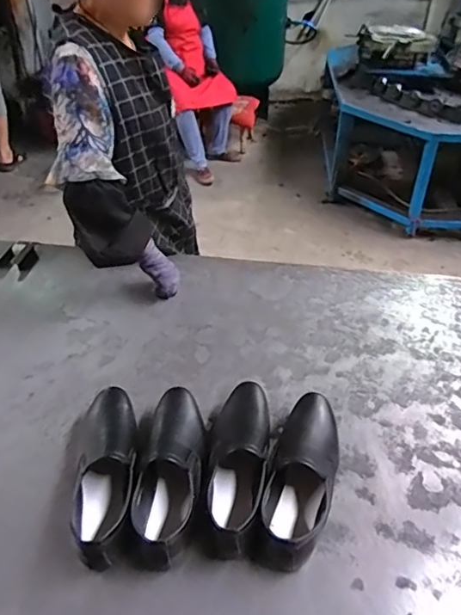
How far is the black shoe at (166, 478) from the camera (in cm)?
77.7
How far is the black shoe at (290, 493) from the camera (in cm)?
78.4
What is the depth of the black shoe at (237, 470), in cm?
79.8
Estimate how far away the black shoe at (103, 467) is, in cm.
77.5
